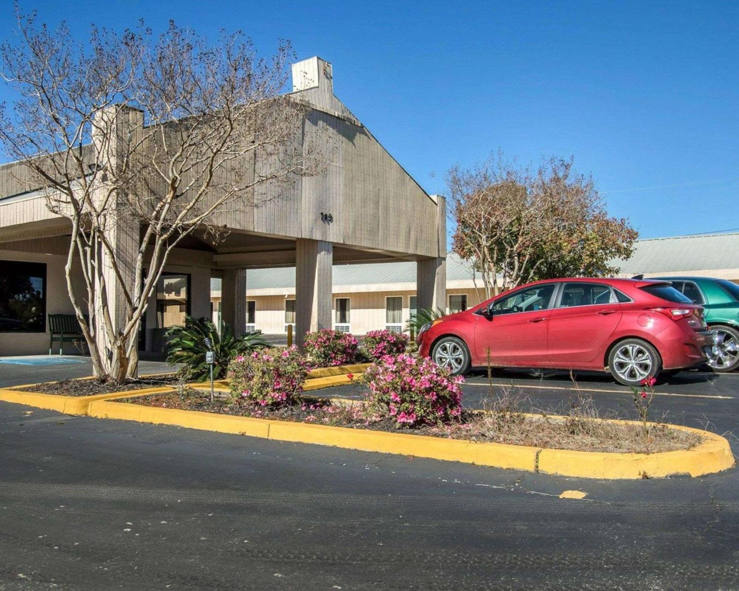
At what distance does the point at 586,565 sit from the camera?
3.92 meters

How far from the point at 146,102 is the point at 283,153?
4.25 m

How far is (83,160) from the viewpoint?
12.2 metres

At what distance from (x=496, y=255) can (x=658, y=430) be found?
16.9 metres

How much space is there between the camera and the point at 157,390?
10094mm

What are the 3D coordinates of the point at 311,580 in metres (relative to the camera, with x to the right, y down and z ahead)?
(-0.31, 1.51, 3.75)

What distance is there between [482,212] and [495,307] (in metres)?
9.61

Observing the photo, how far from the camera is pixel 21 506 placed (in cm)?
508

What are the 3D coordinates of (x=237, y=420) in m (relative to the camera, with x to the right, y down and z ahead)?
(-1.46, 1.37, 7.80)

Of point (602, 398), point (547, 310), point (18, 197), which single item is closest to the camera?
point (602, 398)

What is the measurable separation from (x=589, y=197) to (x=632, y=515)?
23.0 metres

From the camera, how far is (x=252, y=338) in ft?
40.0

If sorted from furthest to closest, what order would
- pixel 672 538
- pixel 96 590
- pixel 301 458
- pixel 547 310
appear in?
pixel 547 310, pixel 301 458, pixel 672 538, pixel 96 590

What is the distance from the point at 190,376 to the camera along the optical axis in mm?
11219

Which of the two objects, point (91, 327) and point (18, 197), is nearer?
point (91, 327)

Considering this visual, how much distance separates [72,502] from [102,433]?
2.85 m

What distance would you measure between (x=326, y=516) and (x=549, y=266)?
20012 mm

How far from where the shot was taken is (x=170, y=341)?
37.1 ft

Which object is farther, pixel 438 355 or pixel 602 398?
pixel 438 355

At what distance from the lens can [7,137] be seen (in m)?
10.3

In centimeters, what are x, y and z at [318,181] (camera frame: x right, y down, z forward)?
(-116, -261, 1619)

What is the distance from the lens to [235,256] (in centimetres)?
2300

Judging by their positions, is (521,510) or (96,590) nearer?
(96,590)
